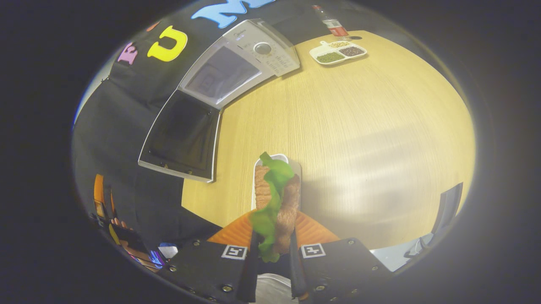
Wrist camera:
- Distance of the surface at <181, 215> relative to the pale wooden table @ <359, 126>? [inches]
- Straight line: 51.4 inches.
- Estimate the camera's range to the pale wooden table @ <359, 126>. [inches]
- The depth is 7.2 inches.
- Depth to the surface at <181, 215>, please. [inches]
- That's 33.6 inches.
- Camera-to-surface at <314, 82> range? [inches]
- 10.6 inches.
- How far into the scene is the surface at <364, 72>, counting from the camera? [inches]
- I'd estimate 7.4 inches.
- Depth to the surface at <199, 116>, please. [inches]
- It's roughly 16.5 inches from the lens.
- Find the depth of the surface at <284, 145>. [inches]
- The depth is 10.5 inches.
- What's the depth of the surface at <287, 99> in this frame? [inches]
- Looks like 11.9 inches.
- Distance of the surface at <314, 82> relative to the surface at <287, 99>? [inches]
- Estimated: 3.2 inches.
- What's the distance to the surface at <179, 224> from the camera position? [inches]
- Somewhere near 31.0 inches.
